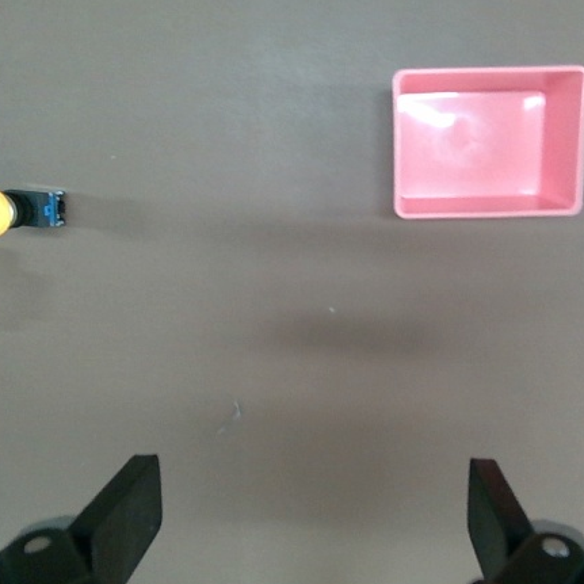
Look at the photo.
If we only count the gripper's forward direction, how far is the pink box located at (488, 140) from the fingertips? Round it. 0.31 m
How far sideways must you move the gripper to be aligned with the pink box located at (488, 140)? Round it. right 0.13 m
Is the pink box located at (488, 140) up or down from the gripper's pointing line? up
